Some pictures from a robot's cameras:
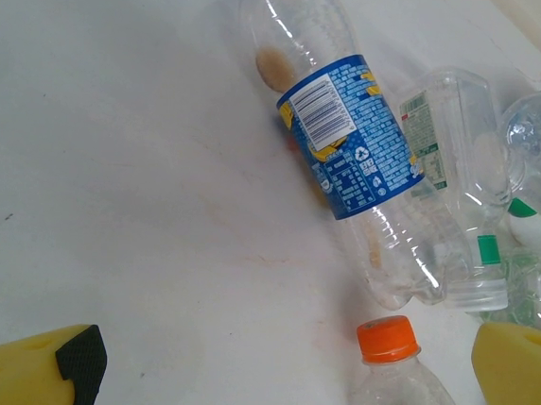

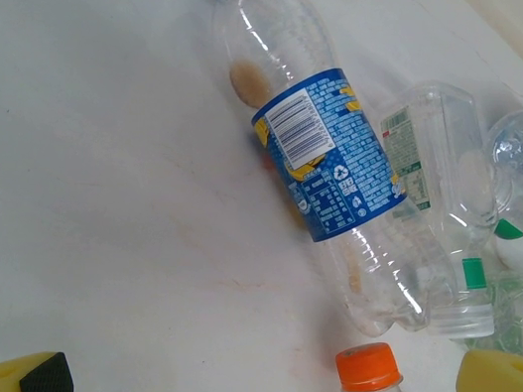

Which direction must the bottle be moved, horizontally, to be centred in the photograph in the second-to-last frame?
left
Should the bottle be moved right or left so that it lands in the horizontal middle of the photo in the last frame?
left
